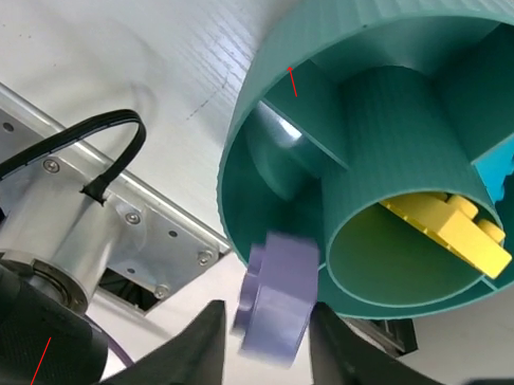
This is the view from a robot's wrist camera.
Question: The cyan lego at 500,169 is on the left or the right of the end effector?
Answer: right

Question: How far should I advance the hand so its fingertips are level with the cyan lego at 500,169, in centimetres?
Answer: 7.0

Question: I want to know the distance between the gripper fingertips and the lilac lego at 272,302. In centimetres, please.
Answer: 1.7

